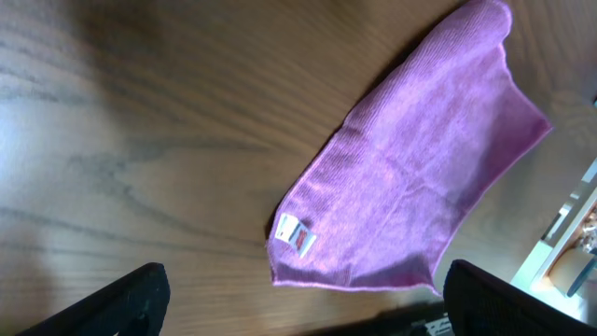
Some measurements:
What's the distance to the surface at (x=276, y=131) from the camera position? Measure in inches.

8

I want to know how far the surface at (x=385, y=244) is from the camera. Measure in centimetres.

35

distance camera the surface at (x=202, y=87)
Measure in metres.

0.16

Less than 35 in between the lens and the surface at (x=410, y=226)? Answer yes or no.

yes

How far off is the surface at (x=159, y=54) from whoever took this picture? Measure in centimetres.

15

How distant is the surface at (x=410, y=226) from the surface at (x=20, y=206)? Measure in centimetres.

35

